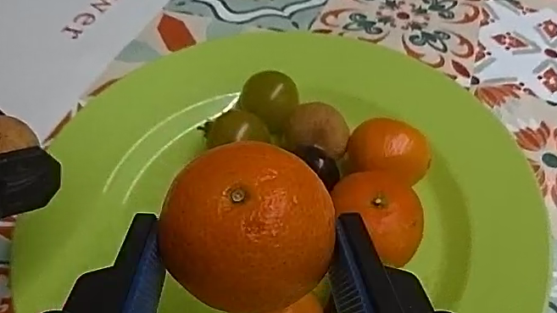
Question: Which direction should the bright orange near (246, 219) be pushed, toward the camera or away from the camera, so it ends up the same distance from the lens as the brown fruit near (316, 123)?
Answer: Away from the camera

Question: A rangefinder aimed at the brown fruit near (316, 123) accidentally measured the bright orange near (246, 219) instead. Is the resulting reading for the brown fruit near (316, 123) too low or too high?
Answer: Too low

